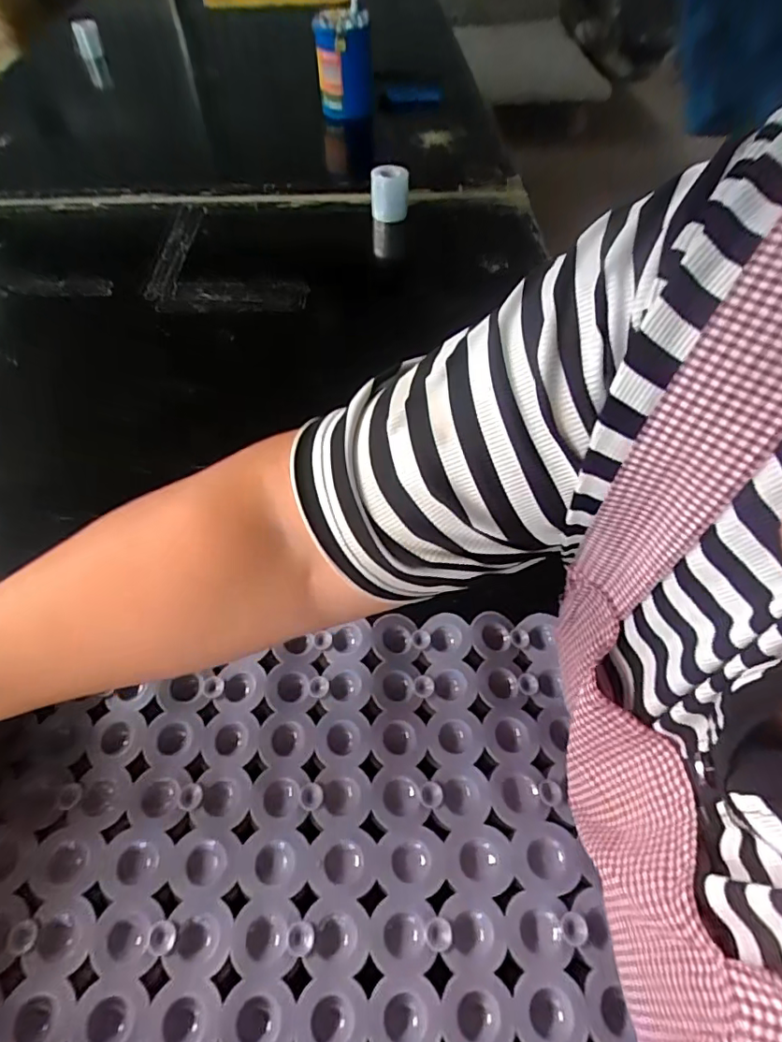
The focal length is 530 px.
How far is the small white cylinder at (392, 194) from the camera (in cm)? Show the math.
Edge pixels: (389, 164), (389, 224)
True size: about 10.8 cm
Size in pixels = 224 - 164 = 60 px
Distance from the camera = focal length * true size / size in pixels = 530 * 10.8 / 60 = 95.4 cm
